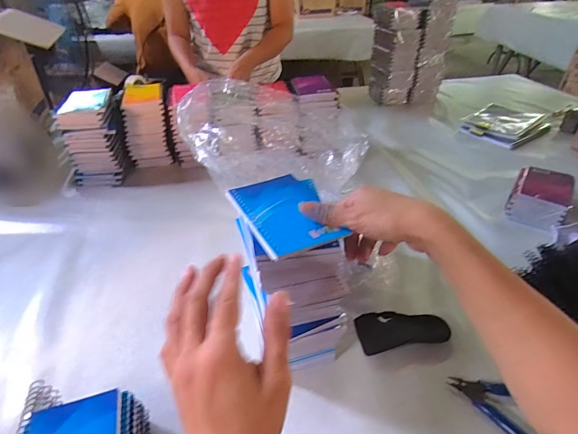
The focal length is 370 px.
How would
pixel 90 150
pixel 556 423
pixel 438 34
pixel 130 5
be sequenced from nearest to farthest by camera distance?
1. pixel 556 423
2. pixel 90 150
3. pixel 438 34
4. pixel 130 5

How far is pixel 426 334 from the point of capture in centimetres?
48.1

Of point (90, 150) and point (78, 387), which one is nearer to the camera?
point (78, 387)

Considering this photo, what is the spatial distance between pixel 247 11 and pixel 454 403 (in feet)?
3.703

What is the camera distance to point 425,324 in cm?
48.5

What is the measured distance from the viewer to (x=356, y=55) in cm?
236.1

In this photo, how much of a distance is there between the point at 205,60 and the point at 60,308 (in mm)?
925

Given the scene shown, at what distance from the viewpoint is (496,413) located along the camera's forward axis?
1.319ft

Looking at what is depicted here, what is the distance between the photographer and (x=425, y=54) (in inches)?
42.81

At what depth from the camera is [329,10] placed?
101.24 inches

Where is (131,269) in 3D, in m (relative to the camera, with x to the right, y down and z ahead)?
(-0.260, 0.087, 0.609)

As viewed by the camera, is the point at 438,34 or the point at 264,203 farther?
the point at 438,34

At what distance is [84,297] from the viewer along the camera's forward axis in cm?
56.0

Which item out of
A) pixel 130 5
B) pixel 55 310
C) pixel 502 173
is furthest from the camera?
pixel 130 5

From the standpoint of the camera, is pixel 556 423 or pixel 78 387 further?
pixel 78 387

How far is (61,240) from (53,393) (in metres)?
0.364

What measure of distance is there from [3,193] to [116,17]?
1491mm

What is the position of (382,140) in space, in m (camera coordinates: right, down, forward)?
(0.236, -0.194, 0.934)

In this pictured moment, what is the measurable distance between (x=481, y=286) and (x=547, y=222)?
0.492 metres

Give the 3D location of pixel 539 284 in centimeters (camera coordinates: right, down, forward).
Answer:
(37.2, 10.1, 55.0)

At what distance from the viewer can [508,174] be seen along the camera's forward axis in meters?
0.895

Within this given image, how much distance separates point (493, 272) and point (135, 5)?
202.8cm

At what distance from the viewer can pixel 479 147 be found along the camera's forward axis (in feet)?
3.178
